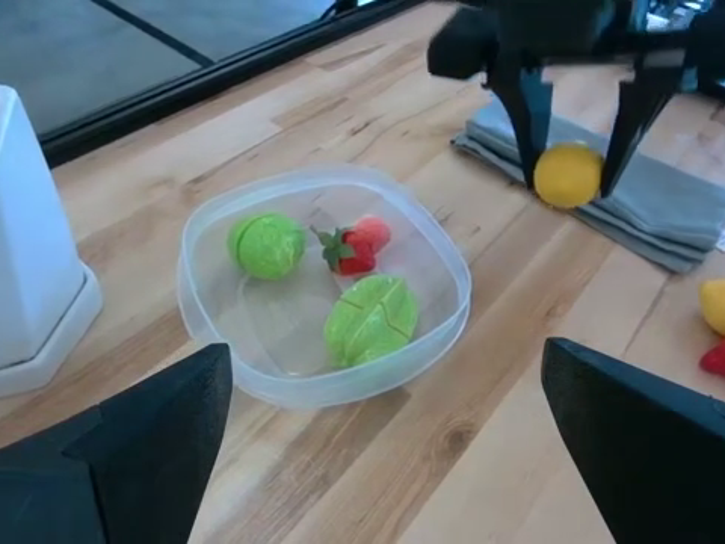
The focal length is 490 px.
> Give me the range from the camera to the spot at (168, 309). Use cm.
33 cm
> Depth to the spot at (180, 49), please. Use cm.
246 cm
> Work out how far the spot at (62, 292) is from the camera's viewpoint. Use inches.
11 in
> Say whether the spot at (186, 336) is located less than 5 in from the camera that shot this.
no
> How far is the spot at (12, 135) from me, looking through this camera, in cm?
23 cm
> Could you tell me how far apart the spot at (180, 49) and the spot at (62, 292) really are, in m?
2.57 m
